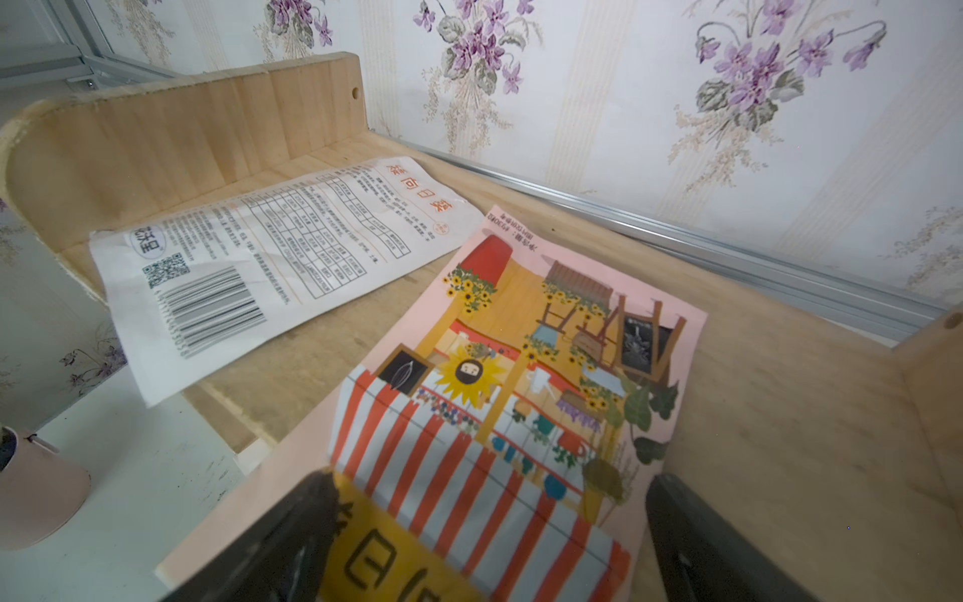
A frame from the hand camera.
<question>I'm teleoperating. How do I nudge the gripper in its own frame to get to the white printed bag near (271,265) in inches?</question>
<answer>4.1 left, 1.1 up, 3.4 forward</answer>
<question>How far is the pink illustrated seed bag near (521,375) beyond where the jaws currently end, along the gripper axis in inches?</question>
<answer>2.0</answer>
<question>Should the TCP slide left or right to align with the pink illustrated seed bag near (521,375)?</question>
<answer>right</answer>
